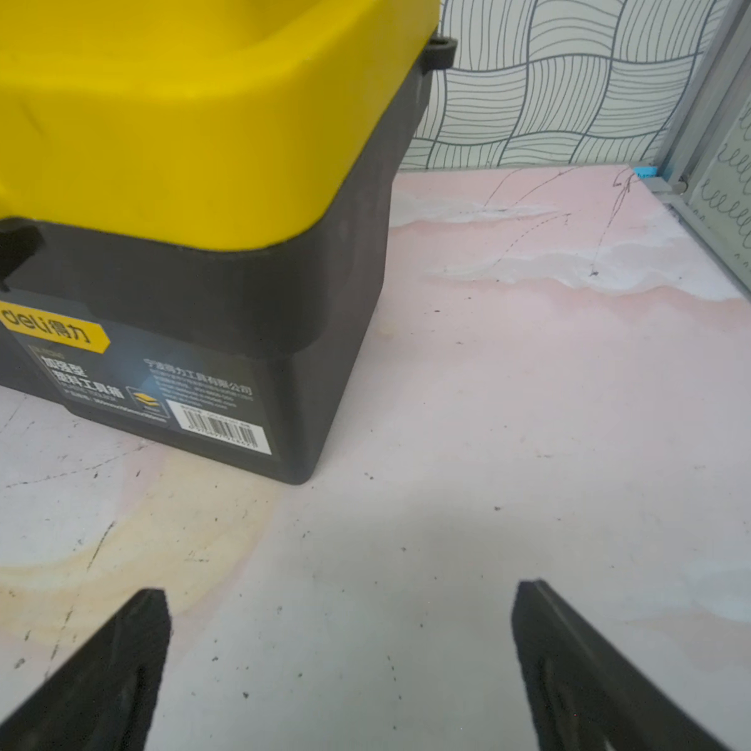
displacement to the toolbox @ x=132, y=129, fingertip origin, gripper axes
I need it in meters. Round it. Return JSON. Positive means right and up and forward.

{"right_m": -0.03, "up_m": 0.09, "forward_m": 0.01}

